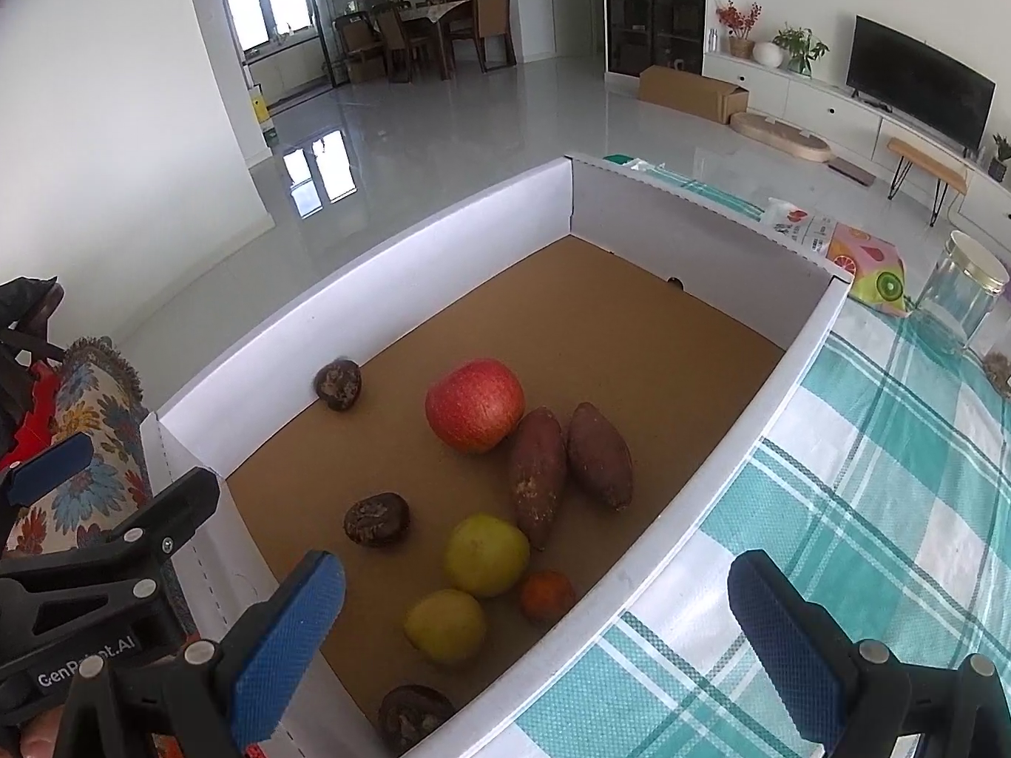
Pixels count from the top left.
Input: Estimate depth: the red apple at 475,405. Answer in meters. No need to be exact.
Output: 0.29 m
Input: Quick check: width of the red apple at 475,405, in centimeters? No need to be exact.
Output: 6 cm
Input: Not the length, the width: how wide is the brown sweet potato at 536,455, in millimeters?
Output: 34 mm
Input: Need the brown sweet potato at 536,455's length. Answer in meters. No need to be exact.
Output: 0.09 m
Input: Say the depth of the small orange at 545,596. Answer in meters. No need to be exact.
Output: 0.25 m
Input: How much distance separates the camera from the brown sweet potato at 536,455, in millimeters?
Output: 285 mm
